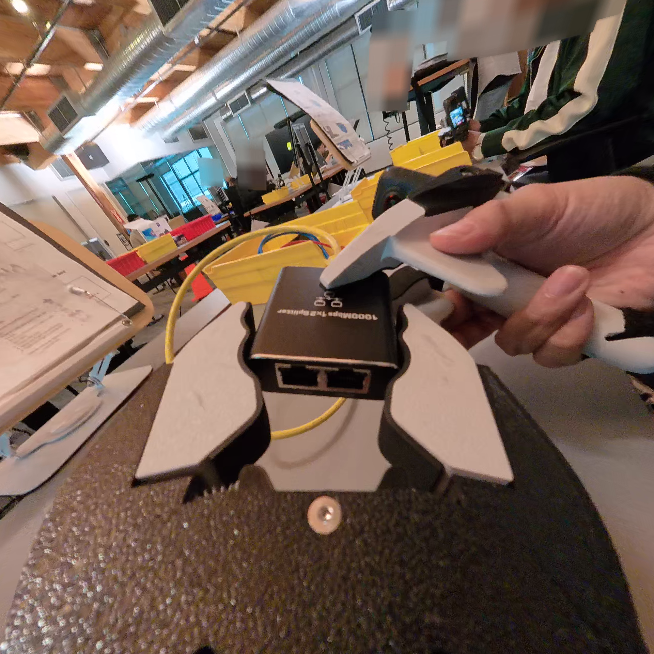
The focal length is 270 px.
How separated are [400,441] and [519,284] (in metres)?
0.112

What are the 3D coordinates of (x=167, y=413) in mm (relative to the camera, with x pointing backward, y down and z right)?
(-72, 23, -42)

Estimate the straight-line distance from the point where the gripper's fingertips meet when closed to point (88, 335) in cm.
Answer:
40.9

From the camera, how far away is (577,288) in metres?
0.112

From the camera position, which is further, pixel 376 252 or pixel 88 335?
pixel 88 335

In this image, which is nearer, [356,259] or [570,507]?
[570,507]

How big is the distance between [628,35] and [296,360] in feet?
3.361

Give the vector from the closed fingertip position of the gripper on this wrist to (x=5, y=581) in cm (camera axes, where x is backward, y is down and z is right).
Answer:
(-9.9, 23.5, -28.3)

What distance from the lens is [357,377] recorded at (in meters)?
0.097

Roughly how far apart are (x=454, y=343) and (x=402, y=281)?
71 mm

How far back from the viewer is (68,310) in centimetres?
38.6

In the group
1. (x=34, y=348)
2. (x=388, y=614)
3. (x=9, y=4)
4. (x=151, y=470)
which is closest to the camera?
(x=388, y=614)

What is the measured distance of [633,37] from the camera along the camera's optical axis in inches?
22.84

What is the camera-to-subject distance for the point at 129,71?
11.317 feet

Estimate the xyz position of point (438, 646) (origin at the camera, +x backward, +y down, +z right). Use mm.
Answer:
(-36, 43, 15)

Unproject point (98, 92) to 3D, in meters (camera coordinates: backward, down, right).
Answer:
(-3.713, -3.178, -3.086)

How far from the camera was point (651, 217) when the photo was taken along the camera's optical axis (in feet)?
0.402

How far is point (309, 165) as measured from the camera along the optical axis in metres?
2.364

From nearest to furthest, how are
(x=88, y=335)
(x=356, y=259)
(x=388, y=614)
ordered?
(x=388, y=614) < (x=356, y=259) < (x=88, y=335)

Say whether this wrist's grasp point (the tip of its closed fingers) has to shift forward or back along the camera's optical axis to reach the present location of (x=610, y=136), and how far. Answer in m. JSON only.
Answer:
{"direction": "forward", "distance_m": 0.521}

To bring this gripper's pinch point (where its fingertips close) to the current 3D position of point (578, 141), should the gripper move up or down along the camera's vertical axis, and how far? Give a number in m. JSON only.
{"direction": "up", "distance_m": 0.455}

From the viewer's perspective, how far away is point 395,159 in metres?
1.344

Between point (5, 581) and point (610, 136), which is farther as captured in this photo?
point (610, 136)

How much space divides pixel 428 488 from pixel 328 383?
0.045m

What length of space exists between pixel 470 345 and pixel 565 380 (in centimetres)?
10.0

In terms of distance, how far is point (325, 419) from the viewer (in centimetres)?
24.3
